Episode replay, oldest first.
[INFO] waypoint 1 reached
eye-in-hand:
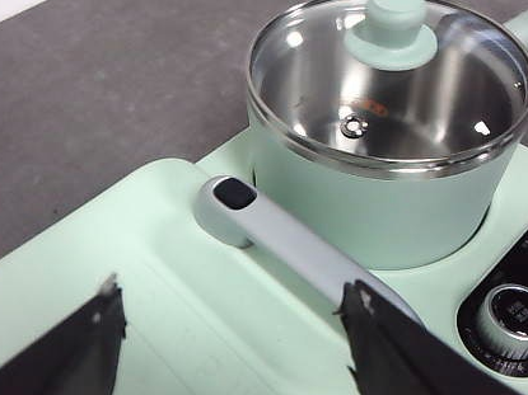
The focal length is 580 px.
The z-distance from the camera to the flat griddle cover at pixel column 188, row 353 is 280 millimeters.
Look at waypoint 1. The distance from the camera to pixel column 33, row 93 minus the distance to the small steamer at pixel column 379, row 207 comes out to 249 millimeters.
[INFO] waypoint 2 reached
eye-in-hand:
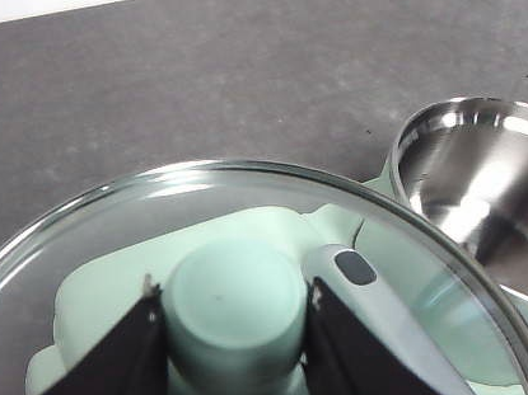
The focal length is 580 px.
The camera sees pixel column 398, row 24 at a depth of 684 millimeters.
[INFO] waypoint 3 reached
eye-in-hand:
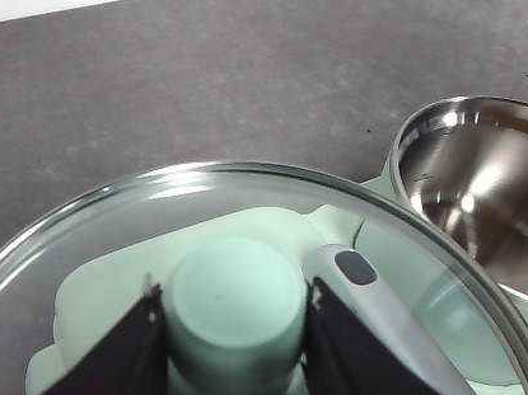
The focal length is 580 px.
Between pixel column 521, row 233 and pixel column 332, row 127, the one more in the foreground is pixel column 521, row 233.
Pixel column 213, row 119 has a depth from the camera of 537 millimeters.
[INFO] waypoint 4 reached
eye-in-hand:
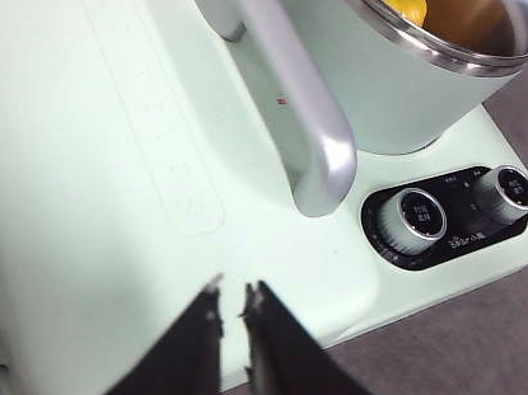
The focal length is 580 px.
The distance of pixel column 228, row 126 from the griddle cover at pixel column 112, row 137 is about 58 millimeters.
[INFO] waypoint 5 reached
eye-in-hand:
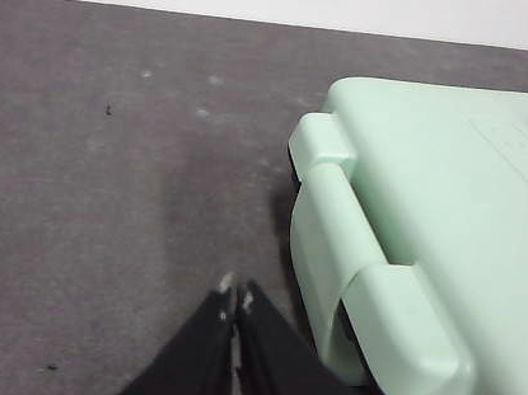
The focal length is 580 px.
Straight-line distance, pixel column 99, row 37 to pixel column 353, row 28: 327 millimeters.
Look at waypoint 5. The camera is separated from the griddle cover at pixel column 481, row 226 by 236 millimeters.
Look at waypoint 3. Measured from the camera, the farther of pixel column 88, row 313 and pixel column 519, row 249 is pixel column 519, row 249.
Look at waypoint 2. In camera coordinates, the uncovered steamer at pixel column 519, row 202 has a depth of 408 millimeters.
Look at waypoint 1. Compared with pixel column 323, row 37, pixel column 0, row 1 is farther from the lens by 255 millimeters.
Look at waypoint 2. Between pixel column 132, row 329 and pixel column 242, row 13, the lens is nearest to pixel column 132, row 329.
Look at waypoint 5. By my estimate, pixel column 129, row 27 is 602 millimeters from the camera.
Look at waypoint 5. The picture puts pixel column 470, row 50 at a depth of 738 millimeters.
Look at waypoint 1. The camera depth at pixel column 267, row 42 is 343 millimeters.
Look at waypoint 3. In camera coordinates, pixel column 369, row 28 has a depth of 671 millimeters.
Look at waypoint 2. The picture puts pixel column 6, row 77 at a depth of 535 millimeters.
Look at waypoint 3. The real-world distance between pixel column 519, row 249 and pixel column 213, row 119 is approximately 279 millimeters.
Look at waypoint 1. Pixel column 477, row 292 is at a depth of 329 millimeters.
